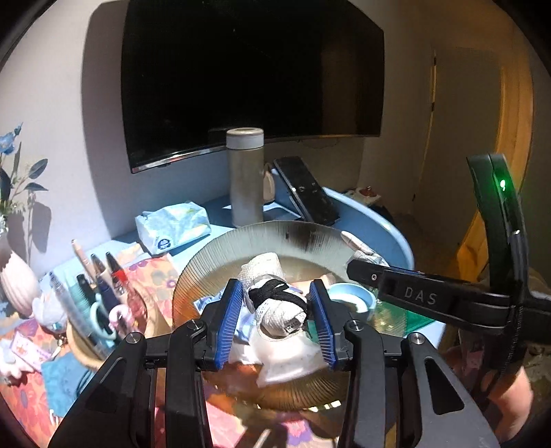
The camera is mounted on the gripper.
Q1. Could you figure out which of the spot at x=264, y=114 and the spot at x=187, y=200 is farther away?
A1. The spot at x=187, y=200

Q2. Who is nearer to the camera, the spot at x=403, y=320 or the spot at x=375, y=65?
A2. The spot at x=403, y=320

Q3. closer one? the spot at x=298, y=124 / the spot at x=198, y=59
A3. The spot at x=198, y=59

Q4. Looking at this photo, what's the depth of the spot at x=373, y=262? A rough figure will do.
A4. About 178 mm

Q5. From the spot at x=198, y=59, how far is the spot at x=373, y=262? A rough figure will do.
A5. About 406 mm

